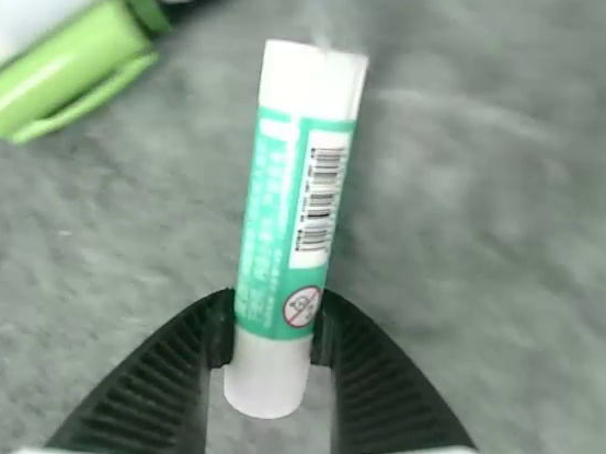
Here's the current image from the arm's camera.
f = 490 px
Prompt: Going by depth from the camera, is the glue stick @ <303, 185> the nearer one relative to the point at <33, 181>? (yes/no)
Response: Yes.

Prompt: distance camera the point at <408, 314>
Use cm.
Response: 13.2 centimetres.

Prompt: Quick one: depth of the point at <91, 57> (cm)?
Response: 10.1 centimetres.

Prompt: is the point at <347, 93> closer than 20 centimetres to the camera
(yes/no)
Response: Yes.

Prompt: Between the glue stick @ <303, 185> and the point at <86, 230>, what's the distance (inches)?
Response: 2.4 inches.

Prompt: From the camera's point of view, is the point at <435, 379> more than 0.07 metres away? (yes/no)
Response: Yes.

